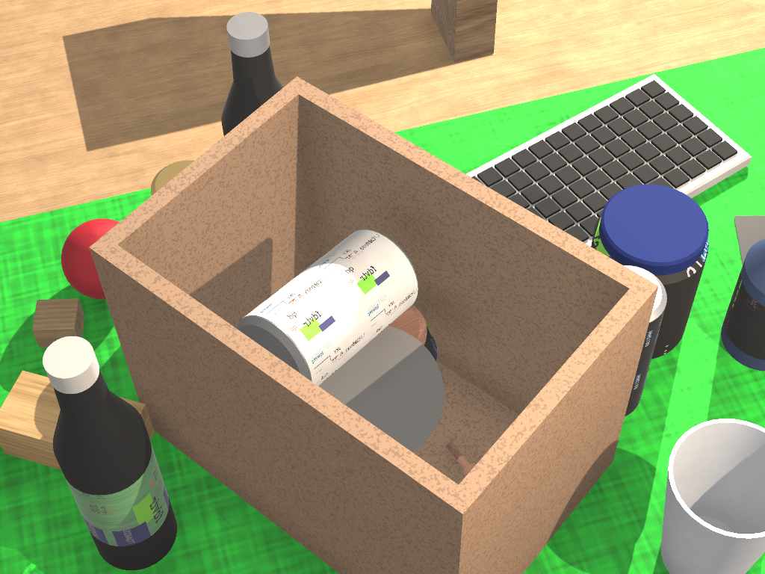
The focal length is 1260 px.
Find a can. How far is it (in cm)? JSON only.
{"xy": [335, 305], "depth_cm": 82.2}
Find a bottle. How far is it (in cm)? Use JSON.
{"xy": [108, 461], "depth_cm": 79.3}
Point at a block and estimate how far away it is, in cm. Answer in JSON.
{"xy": [57, 320], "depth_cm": 101.2}
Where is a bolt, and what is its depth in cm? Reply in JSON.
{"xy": [460, 458], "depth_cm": 94.6}
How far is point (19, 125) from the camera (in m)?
2.438
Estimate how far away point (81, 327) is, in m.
1.030
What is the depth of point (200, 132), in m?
2.418
